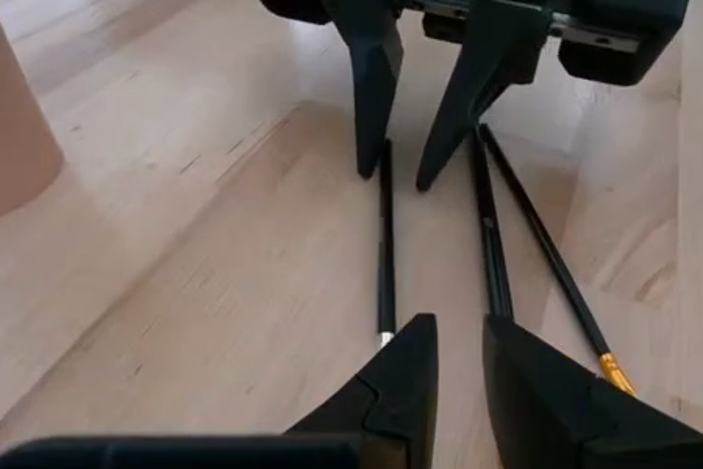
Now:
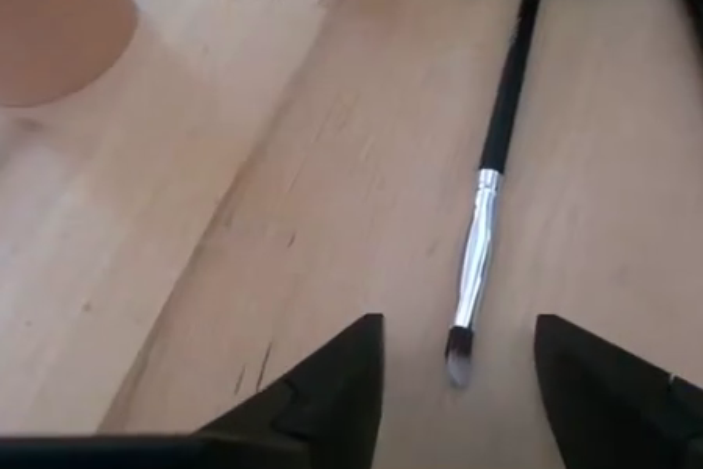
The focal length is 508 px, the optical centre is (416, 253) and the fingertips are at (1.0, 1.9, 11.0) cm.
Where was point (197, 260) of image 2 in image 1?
[49, 377]
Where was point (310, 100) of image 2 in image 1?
[185, 257]
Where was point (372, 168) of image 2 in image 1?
[220, 317]
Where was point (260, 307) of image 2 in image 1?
[93, 423]
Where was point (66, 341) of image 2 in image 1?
out of view
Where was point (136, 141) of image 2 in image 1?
[27, 268]
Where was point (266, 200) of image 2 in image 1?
[126, 333]
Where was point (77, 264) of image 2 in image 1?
out of view
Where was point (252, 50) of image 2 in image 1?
[150, 210]
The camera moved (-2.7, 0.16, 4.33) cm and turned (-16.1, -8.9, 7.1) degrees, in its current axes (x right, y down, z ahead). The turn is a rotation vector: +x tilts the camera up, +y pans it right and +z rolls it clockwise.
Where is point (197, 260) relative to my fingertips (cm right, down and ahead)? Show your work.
Match in image 1: (49, 377)
Lens distortion: small, but there's too little parallax to triangulate reliably
Estimated depth ≈ 13.0 cm
Right of the camera = (x − centre x) × depth ÷ focal length = (197 − 416) × 13.0 ÷ 508 = -5.6 cm
Down from the camera = (y − centre y) × depth ÷ focal length = (260 − 253) × 13.0 ÷ 508 = 0.2 cm
Offset = (right, down, depth) − fingertips = (-5.6, 0.2, 13.0) − (1.0, 1.9, 11.0) = (-6.6, -1.7, 2.0) cm
Between the fingers? no
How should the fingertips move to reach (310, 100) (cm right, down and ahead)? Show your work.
Match in image 1: (185, 257)
Lens distortion: small
Corrected for the turn = (185, 257) rotated by (16.1, 8.9, -7.1) degrees = (263, 138)
Parallax in x = 263 − 310 = -47 px
Pixels from centre = 263 − 416 = -153 px
Depth = (focal length × move right − pixels from centre × move ahead) ÷ parallax = (508 × (-2.7) − (-153) × 4.33) ÷ (-47) = (-1371.6 − (-662.49)) ÷ (-47) = -709.11 ÷ (-47) = 15.1 cm
Right of the camera = (x − centre x) × depth ÷ focal length = (310 − 416) × 15.1 ÷ 508 = -3.2 cm
Down from the camera = (y − centre y) × depth ÷ focal length = (100 − 253) × 15.1 ÷ 508 = -4.5 cm
Offset = (right, down, depth) − fingertips = (-3.2, -4.5, 15.1) − (1.0, 1.9, 11.0) = (-4.2, -6.4, 4.1) cm
Between the fingers? no
